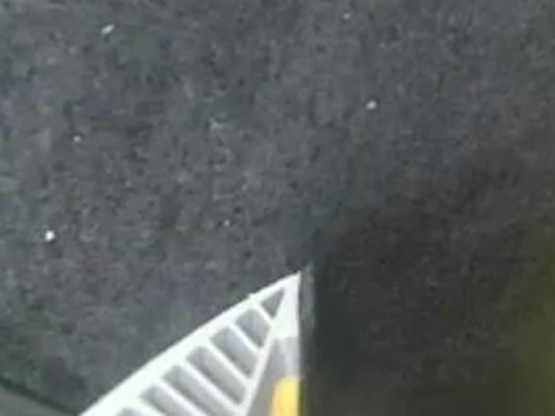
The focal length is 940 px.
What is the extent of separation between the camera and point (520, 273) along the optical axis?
123mm

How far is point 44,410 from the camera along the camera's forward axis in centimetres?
13.4

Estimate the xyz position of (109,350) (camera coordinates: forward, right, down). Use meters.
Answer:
(0.132, -0.022, 0.019)

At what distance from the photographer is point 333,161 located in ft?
0.398

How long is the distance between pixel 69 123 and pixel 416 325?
5.2 cm

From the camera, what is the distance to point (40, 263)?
0.422ft

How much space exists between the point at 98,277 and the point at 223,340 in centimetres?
2.4

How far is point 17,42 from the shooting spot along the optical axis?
0.396 ft

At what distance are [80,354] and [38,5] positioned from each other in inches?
1.82

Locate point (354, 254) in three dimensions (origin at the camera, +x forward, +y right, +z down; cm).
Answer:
(12.5, 1.0, 0.6)

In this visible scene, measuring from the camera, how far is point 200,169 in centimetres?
12.3

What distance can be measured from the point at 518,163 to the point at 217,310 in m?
0.044

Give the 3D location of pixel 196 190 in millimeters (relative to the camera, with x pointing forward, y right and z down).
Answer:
(124, -10, -2)

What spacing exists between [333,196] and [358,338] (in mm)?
20

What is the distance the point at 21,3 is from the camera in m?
0.119

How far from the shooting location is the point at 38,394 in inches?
5.28

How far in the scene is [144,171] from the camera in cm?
12.4

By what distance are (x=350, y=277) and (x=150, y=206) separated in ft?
0.090
